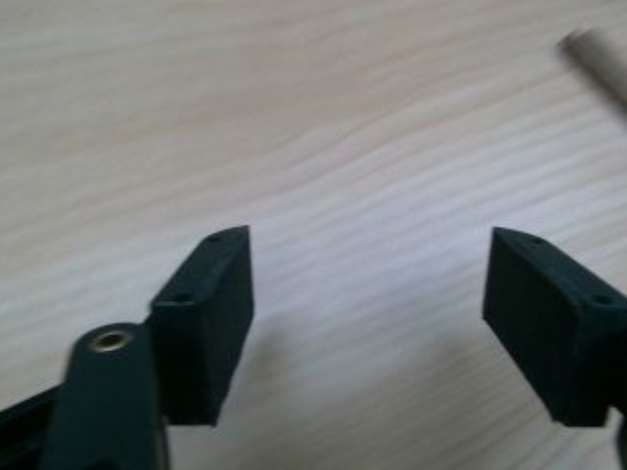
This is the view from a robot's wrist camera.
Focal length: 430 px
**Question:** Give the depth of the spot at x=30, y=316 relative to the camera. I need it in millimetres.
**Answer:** About 119 millimetres.

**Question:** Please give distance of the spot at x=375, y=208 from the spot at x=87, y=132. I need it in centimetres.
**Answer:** About 10.6 centimetres.

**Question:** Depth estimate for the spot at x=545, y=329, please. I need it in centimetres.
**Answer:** About 7.3 centimetres.

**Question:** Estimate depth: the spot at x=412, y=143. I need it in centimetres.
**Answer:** About 14.7 centimetres.

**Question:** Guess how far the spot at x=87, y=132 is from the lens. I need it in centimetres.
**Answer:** About 15.4 centimetres.

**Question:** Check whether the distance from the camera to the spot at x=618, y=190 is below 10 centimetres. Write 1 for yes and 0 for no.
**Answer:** 0

